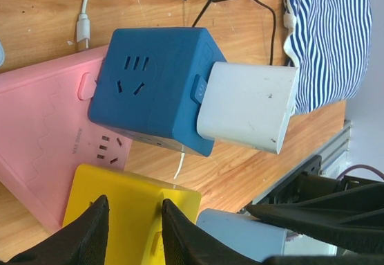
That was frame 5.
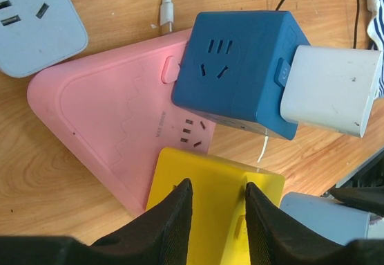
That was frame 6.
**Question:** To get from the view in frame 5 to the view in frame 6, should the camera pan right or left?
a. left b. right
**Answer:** a. left

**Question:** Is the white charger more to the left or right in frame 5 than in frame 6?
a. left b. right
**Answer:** a. left

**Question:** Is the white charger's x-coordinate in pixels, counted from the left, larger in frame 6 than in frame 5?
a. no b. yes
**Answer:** b. yes

